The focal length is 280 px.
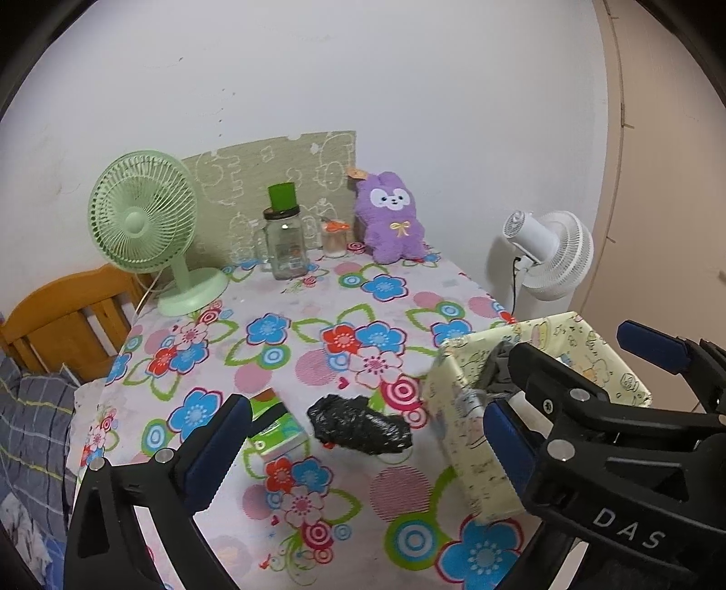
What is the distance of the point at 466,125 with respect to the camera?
1.895ft

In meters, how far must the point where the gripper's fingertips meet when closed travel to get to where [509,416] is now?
0.068

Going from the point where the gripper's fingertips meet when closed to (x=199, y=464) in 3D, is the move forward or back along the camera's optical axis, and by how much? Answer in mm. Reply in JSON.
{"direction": "back", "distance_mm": 64}

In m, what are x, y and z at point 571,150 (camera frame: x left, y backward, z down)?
(-0.755, -0.677, -0.611)

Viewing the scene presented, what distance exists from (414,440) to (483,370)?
0.101 meters

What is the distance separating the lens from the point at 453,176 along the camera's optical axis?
66.0 cm

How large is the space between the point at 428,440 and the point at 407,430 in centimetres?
3.2

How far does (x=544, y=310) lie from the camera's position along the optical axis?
3.753ft

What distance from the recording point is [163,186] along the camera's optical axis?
0.304m

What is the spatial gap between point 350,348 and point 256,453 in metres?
0.188

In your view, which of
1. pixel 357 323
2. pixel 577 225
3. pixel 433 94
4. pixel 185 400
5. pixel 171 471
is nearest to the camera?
pixel 171 471

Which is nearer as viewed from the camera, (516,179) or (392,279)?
(392,279)

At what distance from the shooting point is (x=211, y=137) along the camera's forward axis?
442 millimetres

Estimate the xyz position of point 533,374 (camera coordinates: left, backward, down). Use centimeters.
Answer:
(-6.3, -9.0, 2.2)

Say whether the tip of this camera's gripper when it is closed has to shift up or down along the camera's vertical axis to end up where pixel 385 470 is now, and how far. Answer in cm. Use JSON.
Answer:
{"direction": "down", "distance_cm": 11.3}

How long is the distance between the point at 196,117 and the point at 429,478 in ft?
2.429

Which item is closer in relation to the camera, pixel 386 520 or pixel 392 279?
pixel 386 520

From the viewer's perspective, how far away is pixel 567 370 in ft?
0.260

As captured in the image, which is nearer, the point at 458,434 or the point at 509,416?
the point at 509,416

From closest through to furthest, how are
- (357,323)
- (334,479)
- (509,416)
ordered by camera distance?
(509,416), (334,479), (357,323)

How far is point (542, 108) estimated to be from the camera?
1.860 ft

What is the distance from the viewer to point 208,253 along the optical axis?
23.21 inches

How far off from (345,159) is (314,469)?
60.8cm

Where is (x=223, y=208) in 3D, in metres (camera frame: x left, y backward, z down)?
(0.325, -0.546, -0.249)

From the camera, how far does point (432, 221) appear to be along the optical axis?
726 millimetres

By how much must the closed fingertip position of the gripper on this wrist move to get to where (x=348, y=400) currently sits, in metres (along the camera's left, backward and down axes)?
(0.018, -0.149, 0.052)

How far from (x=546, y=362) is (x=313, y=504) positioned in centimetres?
22.9
